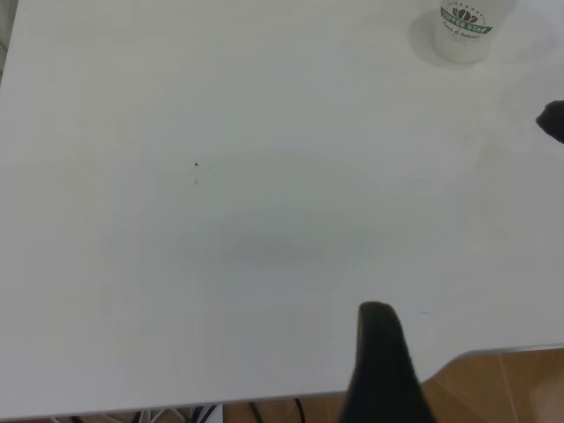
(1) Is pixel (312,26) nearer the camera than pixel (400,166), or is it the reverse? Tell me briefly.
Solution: From the camera's viewpoint, the closer of pixel (312,26) and pixel (400,166) is pixel (400,166).
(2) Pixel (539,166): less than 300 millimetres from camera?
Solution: no
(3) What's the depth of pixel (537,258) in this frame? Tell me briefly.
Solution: Seen from the camera, pixel (537,258) lies at a depth of 502 millimetres.
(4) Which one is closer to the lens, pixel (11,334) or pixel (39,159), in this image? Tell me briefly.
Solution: Pixel (11,334) and pixel (39,159) differ in depth, and the closer of them is pixel (11,334).
